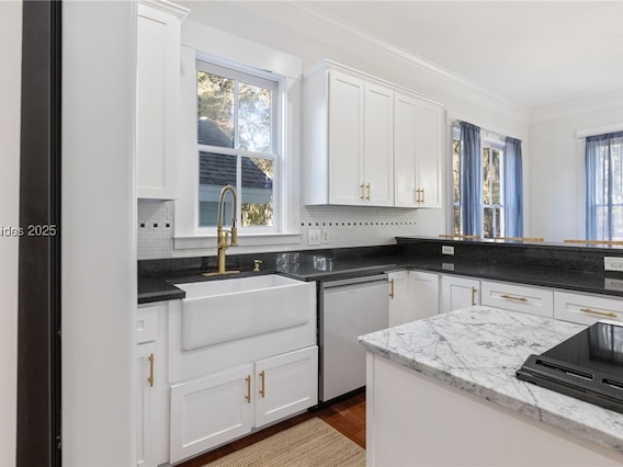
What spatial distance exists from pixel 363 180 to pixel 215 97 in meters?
1.24

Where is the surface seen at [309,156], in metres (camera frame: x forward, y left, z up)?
(2.72, 0.01, 0.59)

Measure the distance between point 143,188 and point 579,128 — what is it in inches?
215

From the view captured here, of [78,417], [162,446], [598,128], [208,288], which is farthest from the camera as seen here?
[598,128]

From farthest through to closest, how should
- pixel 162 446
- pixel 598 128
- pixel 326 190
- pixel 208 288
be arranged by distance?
pixel 598 128 > pixel 326 190 > pixel 208 288 > pixel 162 446

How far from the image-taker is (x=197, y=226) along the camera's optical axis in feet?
7.91

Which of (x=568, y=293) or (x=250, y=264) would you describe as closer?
(x=568, y=293)

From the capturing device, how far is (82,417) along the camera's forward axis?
0.26 meters

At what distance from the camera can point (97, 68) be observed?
0.26 m

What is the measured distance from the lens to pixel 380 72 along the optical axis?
3348mm

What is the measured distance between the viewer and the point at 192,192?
231 centimetres

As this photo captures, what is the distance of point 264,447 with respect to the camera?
1.86 meters

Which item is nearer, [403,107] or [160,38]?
[160,38]

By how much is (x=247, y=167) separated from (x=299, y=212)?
0.52 m

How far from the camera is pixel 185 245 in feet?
7.44

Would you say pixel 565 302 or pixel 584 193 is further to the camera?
pixel 584 193

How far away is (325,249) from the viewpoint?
9.58ft

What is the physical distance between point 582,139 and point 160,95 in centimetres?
527

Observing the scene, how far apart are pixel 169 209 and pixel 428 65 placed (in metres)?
3.04

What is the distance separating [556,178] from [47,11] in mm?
5919

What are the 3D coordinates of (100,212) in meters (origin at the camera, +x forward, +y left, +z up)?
(0.26, 0.15, 0.02)

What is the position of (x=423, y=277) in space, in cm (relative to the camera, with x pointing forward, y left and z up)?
(260, -84, -33)

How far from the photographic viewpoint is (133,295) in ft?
0.93
